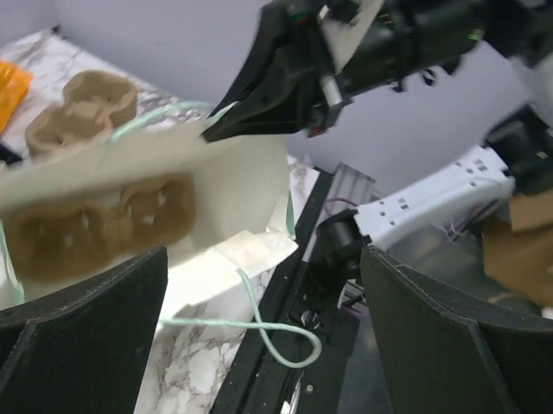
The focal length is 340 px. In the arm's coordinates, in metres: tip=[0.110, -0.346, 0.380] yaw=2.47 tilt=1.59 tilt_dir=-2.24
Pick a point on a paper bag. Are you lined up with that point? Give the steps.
Paper bag: pixel (216, 167)
Spot straight below the gripper: (191, 410)
Gap right in the image ≈ -0.024 m (measured parallel to the ground, though from here the point appears right of the landing spot)
Gap up in the image ≈ 0.166 m
Image right, in the arm's axes = (cos(yaw), sin(yaw)) = (cos(2.47), sin(2.47)) = (-0.783, 0.622)
Image up, in the arm's axes = (-sin(yaw), cos(yaw)) = (-0.622, -0.783)
Move = gap right * image right + gap up * image up = -0.024 * (-0.783, 0.622) + 0.166 * (-0.622, -0.783) = (-0.084, -0.145) m
Target = tip + move = (0.110, -0.346) + (-0.084, -0.145) = (0.026, -0.491) m
Length of the move = sqrt((-0.084)^2 + (-0.145)^2) = 0.168 m
Lined up (within 0.02 m)? 0.168 >= 0.02, so no
